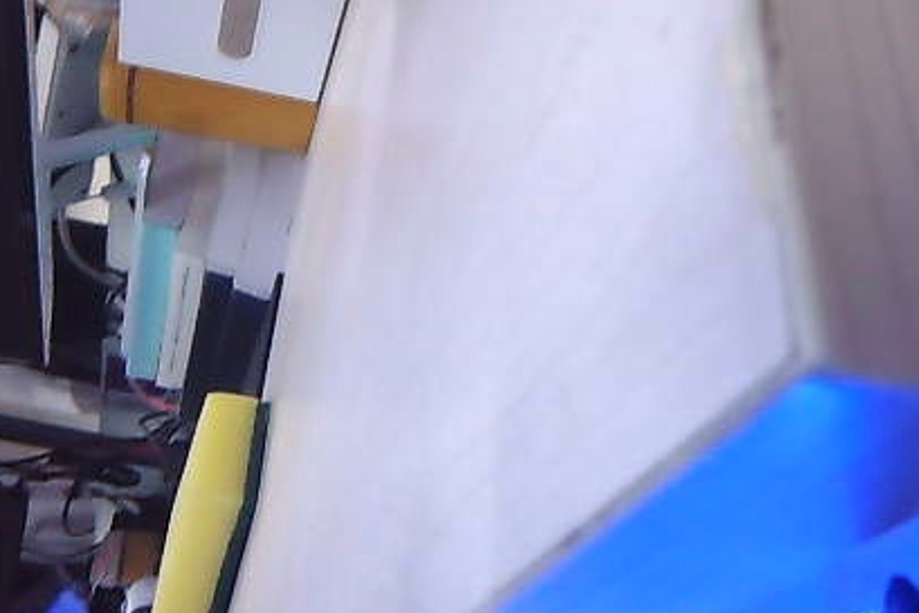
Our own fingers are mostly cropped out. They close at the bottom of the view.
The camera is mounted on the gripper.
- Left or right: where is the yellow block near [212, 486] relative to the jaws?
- left
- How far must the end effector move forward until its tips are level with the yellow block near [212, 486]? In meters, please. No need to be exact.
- 0.26 m
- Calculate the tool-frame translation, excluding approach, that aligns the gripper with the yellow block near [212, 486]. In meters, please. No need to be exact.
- left 0.16 m, down 0.27 m
